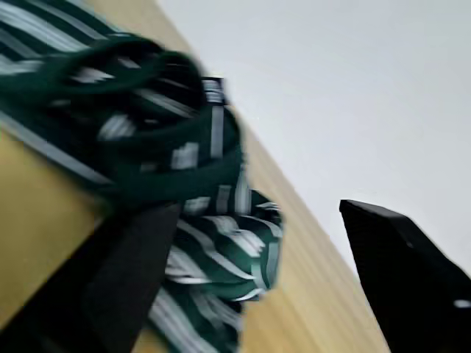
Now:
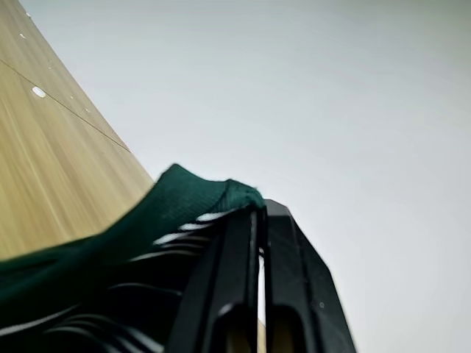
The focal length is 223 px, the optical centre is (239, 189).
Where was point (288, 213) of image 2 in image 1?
on the gripper
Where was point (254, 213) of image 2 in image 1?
on the gripper
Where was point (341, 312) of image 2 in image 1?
on the gripper
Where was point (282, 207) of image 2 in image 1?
on the gripper
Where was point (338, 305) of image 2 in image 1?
on the gripper
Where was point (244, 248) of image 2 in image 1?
on the gripper
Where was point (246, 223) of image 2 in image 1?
on the gripper
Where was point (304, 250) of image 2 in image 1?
on the gripper
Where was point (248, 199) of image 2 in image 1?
on the gripper
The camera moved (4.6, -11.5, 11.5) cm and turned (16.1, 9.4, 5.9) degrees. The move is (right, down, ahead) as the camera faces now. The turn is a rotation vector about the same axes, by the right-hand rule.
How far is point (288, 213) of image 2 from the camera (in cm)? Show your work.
In image 1: it moves with the camera, so can't triangulate
Estimated depth ≈ 7.5 cm
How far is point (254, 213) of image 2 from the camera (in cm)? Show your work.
In image 1: it moves with the camera, so can't triangulate
Estimated depth ≈ 7.5 cm
